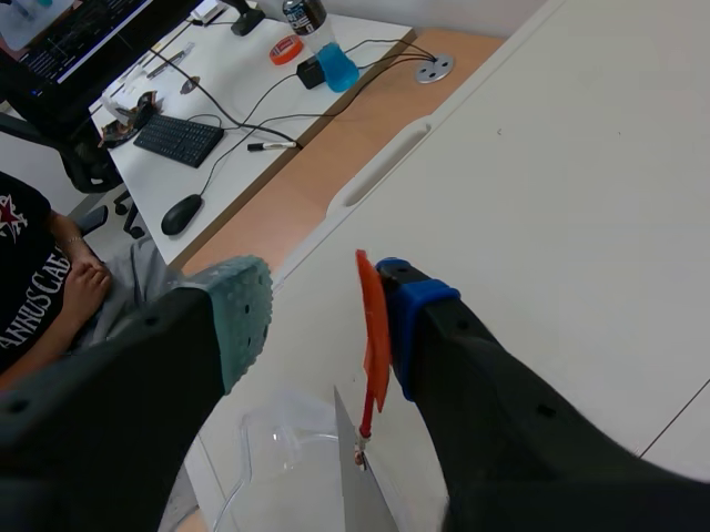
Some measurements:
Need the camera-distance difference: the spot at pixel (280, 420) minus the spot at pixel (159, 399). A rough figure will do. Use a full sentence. Along the optical axis, the spot at pixel (280, 420) is offset behind the spot at pixel (159, 399) by 221 millimetres.
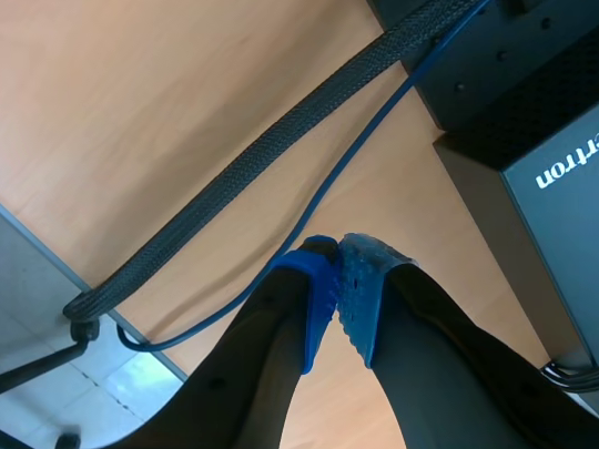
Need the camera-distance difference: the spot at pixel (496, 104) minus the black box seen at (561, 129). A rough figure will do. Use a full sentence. Along the optical axis, the spot at pixel (496, 104) is offset behind the black box seen at (561, 129) by 53 millimetres.
